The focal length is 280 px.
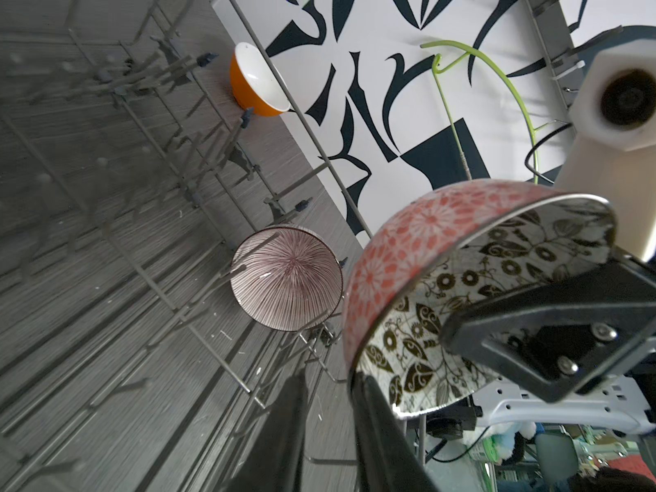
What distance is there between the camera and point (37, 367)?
186 millimetres

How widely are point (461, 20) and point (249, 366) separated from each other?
0.592 meters

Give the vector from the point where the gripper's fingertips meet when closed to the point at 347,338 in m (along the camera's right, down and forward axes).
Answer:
(0.008, -0.016, 0.003)

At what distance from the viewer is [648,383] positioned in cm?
34.8

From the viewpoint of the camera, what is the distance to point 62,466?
180mm

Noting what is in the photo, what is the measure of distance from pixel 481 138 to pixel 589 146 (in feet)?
1.511

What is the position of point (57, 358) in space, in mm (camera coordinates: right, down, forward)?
(-191, 74, 195)

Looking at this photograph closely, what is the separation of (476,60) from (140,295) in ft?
1.955

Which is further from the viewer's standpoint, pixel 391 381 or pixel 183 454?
pixel 183 454

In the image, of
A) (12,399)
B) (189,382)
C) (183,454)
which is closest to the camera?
(12,399)

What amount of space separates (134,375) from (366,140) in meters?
0.536

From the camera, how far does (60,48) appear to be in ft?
0.870

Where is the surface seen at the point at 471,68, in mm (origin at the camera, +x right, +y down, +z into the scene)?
(254, -294, 481)

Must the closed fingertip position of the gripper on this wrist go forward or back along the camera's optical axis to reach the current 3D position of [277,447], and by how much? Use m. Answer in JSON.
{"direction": "back", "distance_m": 0.032}

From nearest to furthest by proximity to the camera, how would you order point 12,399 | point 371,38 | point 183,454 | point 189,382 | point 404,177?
point 12,399 < point 183,454 < point 189,382 < point 371,38 < point 404,177

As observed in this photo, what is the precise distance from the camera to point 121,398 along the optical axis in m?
0.215

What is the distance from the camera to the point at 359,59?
0.521 meters

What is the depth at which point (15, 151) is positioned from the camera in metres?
0.212

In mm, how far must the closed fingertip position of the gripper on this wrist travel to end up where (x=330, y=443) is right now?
330

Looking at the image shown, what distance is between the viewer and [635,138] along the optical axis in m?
0.110

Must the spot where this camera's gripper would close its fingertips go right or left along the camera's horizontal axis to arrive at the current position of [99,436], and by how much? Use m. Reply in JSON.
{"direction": "left", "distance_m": 0.162}

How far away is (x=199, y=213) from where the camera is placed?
13.01 inches

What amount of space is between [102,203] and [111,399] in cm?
15.6

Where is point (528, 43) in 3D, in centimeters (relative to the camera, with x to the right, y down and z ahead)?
(33.1, -31.3, 44.7)

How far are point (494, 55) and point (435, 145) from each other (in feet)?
0.531

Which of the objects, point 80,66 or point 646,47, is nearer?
point 646,47

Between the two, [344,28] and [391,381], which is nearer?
[391,381]
